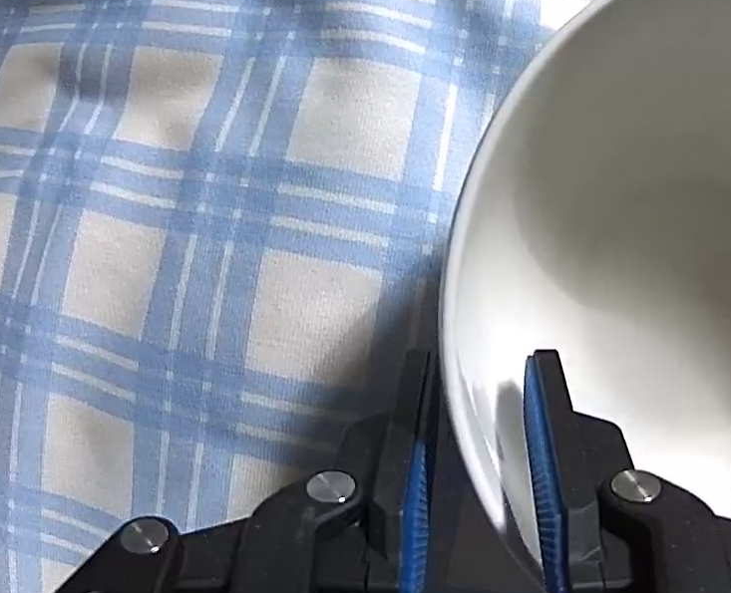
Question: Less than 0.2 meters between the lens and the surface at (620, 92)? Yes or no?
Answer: yes

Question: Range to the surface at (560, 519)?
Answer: around 0.076 meters

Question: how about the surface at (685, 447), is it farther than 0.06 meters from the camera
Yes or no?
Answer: yes

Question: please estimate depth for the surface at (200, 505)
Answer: around 0.149 meters

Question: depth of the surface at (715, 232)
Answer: around 0.141 meters

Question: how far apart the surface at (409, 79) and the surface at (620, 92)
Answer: around 0.058 meters

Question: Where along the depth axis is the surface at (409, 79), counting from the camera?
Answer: around 0.151 meters

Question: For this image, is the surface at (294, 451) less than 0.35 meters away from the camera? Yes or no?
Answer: yes

